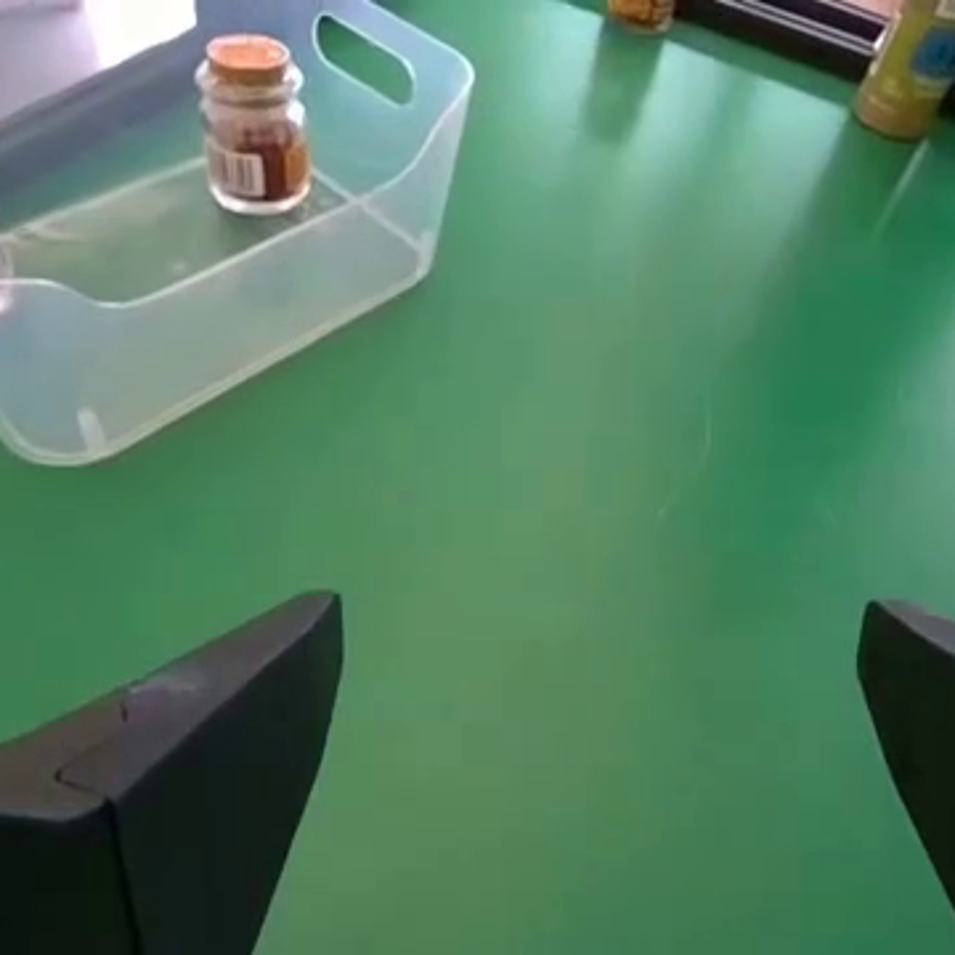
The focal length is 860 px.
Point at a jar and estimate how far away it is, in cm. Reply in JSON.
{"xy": [250, 75], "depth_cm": 31.5}
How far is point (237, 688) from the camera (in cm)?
8.0
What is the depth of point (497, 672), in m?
0.25
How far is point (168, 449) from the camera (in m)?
0.28
